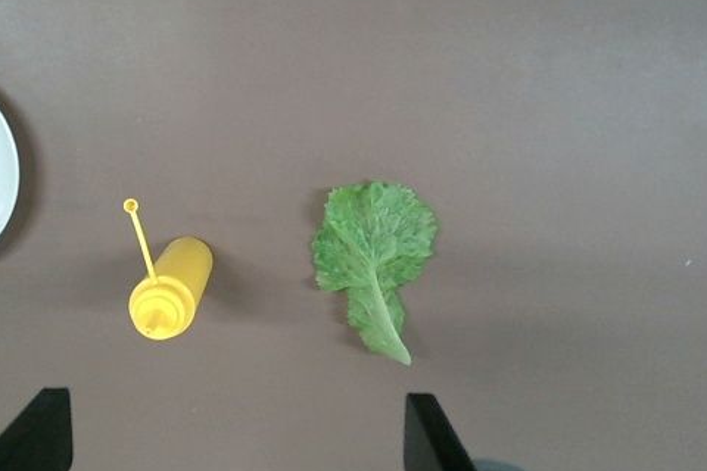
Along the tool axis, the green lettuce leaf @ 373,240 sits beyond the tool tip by 36 centimeters.
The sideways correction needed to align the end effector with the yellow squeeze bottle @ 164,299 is 7 centimeters to the left.
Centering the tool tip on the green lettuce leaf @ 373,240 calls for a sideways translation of 10 centimeters to the right.
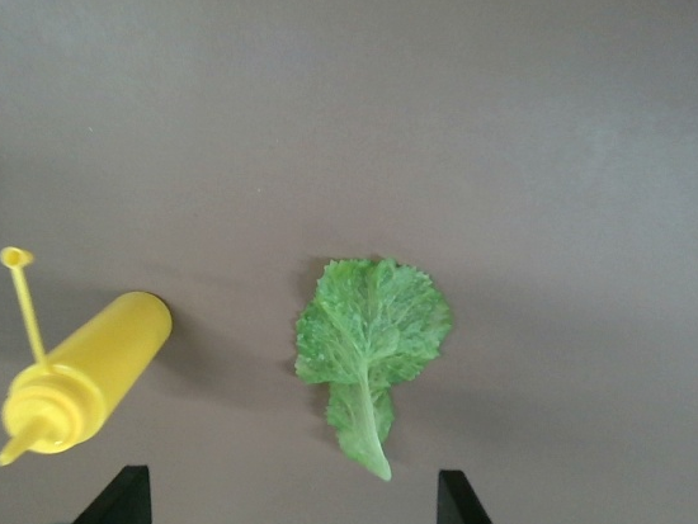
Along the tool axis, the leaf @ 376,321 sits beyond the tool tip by 21 centimeters.
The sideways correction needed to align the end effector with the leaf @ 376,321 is 5 centimeters to the right.
